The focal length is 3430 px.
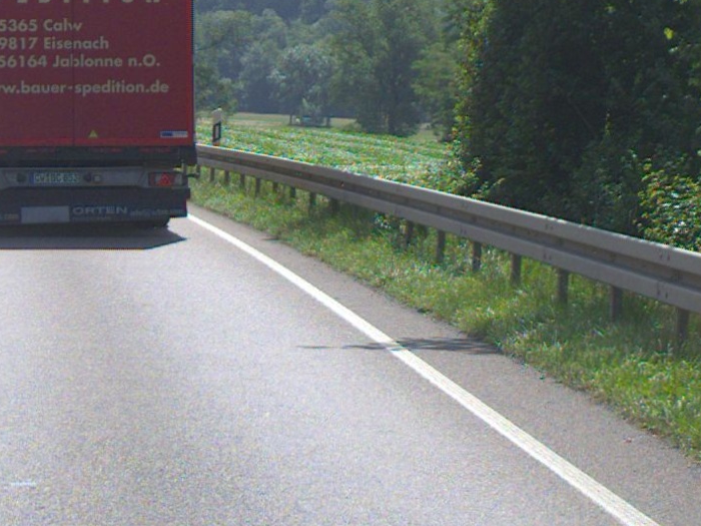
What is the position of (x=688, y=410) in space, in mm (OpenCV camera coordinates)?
(1554, 670, 15963)

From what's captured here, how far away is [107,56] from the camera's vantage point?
34.6 metres

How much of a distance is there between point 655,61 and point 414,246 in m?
6.29

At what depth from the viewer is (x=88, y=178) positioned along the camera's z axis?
35012 millimetres

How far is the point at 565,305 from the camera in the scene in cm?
2250

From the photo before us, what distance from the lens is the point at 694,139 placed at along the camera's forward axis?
3539 cm

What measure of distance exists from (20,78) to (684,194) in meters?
7.34

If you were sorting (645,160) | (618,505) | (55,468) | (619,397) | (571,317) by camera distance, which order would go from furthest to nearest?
(645,160), (571,317), (619,397), (55,468), (618,505)

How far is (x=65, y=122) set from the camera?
113ft

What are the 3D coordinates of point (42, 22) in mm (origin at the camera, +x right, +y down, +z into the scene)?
(-3109, -2413, 34519)

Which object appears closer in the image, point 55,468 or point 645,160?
point 55,468

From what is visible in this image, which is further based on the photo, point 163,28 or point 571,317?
point 163,28

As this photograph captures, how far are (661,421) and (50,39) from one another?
62.5ft

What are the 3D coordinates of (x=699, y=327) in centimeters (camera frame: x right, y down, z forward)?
(188, 34, 1863)

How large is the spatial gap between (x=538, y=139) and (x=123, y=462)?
23661mm

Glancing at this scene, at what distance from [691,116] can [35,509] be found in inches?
897

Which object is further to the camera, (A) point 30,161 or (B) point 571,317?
(A) point 30,161

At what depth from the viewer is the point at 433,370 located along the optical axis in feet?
62.9

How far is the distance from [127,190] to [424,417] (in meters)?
18.5

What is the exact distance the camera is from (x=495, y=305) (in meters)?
23.1

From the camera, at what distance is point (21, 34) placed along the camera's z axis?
34.5 metres

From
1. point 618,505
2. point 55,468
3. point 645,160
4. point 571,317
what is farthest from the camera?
point 645,160

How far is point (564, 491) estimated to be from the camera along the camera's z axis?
13.4 metres
